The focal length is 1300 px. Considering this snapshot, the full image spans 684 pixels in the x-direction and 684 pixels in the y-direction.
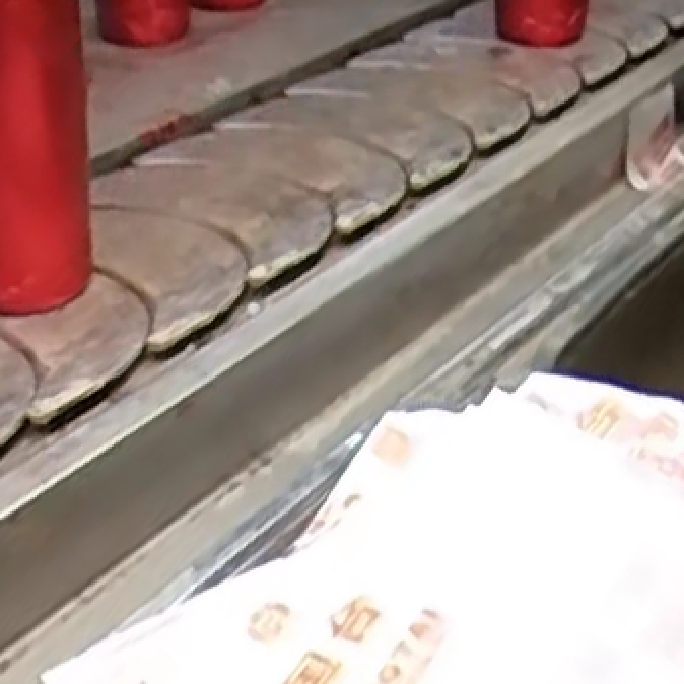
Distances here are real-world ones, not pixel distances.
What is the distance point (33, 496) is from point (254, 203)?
1.015 ft

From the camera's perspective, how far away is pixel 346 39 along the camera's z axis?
1052 mm

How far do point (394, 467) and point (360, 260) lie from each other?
150mm

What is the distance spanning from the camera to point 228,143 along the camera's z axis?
0.907 meters

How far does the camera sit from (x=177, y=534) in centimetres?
64.3

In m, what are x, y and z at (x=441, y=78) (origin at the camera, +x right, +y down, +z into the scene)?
(0.078, -0.206, 1.006)

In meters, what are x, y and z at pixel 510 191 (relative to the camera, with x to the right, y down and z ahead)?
(0.108, -0.096, 0.827)

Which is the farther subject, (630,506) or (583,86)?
(583,86)

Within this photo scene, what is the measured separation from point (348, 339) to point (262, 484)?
0.094m

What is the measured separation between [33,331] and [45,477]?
14.7 centimetres

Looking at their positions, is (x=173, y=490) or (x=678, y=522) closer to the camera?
(x=678, y=522)

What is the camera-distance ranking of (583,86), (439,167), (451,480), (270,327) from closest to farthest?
(451,480)
(270,327)
(439,167)
(583,86)

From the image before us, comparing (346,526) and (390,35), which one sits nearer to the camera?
(346,526)

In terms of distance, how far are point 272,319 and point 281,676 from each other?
21.9 centimetres

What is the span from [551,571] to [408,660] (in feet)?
0.255

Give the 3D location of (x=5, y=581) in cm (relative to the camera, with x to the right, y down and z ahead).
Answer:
(-13.8, 9.7, 54.8)

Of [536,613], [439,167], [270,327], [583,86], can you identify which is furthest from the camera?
[583,86]

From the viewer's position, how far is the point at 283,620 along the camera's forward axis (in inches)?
20.90

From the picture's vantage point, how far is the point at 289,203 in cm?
81.9

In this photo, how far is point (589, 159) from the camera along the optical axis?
3.032ft

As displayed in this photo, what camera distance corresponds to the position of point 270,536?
57.5cm

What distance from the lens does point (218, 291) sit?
717 millimetres

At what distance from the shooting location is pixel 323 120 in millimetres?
940
